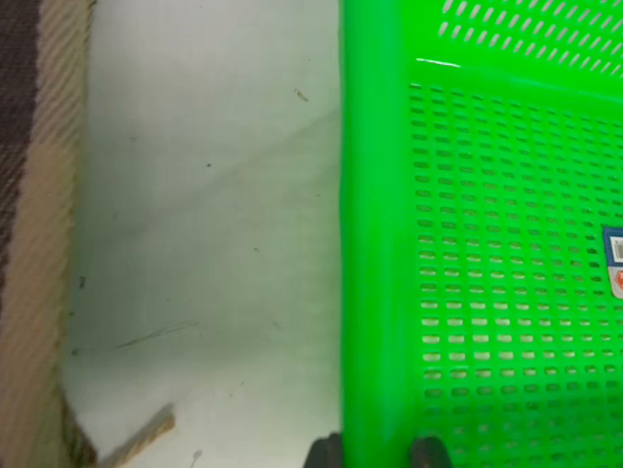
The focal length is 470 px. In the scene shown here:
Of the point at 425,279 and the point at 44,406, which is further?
the point at 425,279

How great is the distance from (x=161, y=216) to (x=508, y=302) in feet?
0.49

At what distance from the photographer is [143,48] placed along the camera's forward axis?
205 mm

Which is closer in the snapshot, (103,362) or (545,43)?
(103,362)

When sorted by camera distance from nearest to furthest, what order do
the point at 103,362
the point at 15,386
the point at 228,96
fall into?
1. the point at 15,386
2. the point at 103,362
3. the point at 228,96

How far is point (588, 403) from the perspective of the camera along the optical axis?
0.672ft

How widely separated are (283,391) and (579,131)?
0.20 metres

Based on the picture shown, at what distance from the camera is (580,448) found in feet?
0.66

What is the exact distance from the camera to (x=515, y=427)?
0.643 feet

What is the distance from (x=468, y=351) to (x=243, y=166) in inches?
4.69

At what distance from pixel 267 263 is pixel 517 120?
0.14 m

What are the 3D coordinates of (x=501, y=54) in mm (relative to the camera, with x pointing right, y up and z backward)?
(95, 84, -220)

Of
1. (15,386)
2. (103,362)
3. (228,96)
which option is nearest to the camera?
(15,386)

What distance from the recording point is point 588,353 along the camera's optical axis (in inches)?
8.33

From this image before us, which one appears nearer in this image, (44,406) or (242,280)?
(44,406)

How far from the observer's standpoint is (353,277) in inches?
4.03

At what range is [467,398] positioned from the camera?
19.3 centimetres

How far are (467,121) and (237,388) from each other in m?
0.15

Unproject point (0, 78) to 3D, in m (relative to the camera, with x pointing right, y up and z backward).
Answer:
(-0.089, 0.043, -0.153)

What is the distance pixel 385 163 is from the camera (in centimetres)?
10.8

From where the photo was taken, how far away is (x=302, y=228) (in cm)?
20.1

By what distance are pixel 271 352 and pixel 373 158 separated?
10.3 cm

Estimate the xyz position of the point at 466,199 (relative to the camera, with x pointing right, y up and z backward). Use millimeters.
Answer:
(74, 16, -217)
